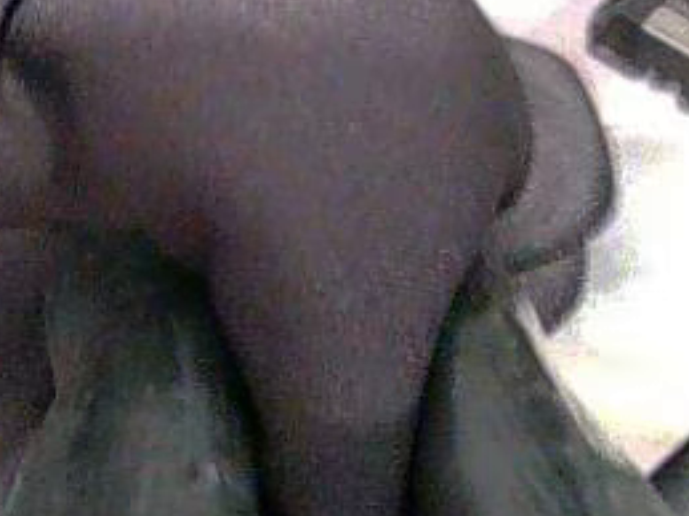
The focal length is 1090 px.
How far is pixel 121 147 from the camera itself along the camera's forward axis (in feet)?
0.225

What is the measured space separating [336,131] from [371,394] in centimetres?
1.6

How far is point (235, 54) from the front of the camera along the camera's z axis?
63 mm

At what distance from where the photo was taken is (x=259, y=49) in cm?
6.4

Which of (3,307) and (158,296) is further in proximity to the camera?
(3,307)

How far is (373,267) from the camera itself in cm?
6.4

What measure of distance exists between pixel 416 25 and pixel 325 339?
21 millimetres

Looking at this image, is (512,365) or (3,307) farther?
(3,307)

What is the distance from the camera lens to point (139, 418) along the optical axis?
0.198ft

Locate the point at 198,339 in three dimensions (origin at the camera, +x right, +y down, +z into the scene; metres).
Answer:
(-0.009, 0.005, 0.065)

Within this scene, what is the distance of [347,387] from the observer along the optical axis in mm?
64

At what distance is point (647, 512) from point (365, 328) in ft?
0.060

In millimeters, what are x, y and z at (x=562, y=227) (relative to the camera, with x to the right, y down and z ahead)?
(19, -3, 101)

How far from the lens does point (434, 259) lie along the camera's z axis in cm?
6.7

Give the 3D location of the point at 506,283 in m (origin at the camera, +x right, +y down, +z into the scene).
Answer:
(0.010, 0.001, 0.072)

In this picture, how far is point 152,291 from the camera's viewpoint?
0.224 ft

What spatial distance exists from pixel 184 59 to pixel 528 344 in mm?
27

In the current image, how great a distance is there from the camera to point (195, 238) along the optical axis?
67 millimetres

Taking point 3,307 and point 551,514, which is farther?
point 3,307

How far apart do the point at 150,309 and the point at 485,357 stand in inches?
0.80
